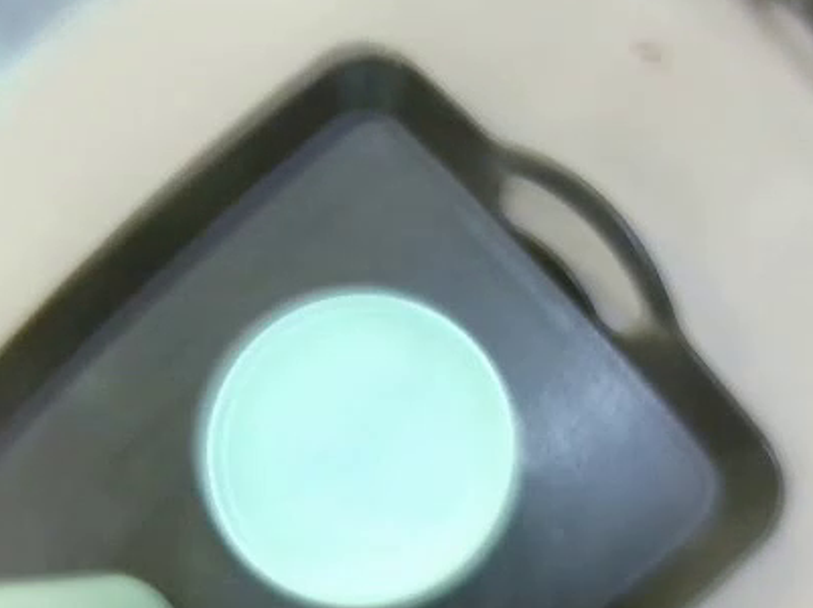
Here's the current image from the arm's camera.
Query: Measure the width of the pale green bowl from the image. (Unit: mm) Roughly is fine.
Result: 114
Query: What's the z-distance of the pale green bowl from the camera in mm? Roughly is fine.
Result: 276
